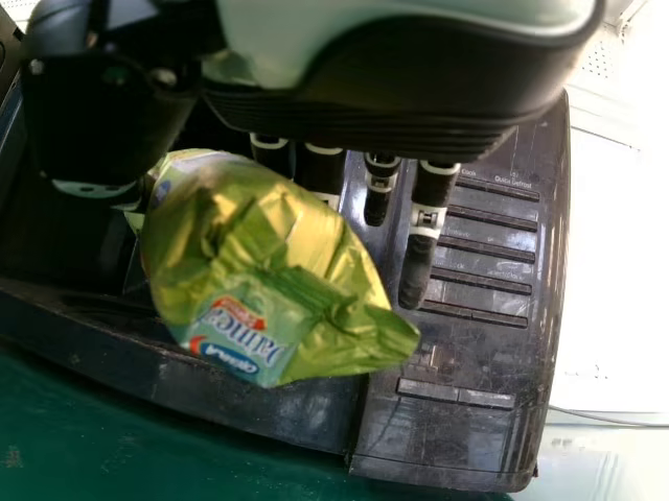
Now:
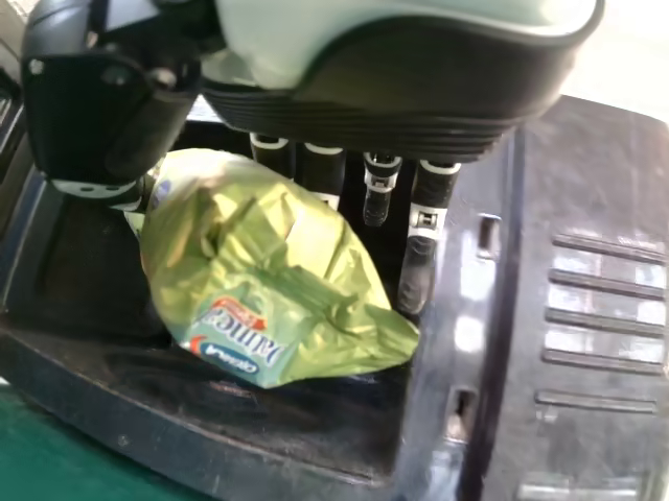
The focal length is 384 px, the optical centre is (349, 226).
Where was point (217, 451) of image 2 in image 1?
[154, 361]
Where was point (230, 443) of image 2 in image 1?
[164, 353]
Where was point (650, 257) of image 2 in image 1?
[525, 197]
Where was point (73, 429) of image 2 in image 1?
[33, 355]
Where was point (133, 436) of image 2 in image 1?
[83, 354]
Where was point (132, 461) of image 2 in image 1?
[83, 378]
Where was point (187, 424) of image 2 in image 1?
[129, 339]
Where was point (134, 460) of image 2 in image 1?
[84, 377]
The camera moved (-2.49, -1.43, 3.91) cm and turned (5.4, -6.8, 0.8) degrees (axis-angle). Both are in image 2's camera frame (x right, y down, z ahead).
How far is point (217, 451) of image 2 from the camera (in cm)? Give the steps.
Same point in image 1: (154, 361)
Lens distortion: too large to triangulate
Depth by eye ≈ 17.4 cm
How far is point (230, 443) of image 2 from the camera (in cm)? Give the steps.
Same point in image 1: (164, 353)
Lens distortion: too large to triangulate
Depth by eye ≈ 17.6 cm
